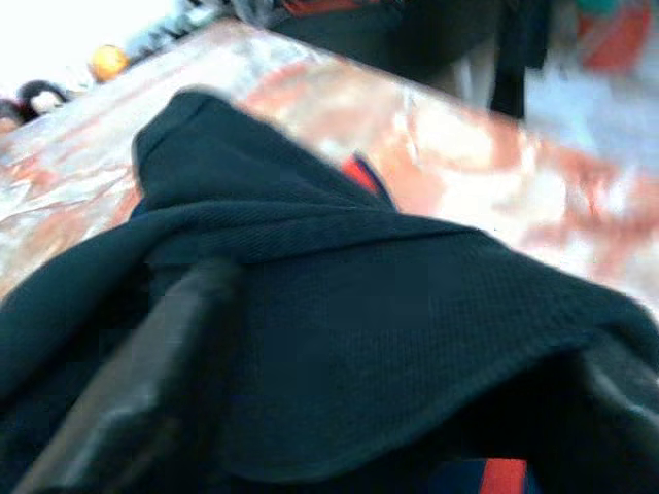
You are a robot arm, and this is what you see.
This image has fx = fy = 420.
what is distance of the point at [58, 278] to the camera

The camera is 112 mm from the point at [58, 278].

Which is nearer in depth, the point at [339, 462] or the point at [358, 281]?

The closer one is the point at [339, 462].

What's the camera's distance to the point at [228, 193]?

Somewhere near 128 mm.

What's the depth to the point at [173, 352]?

62 mm.

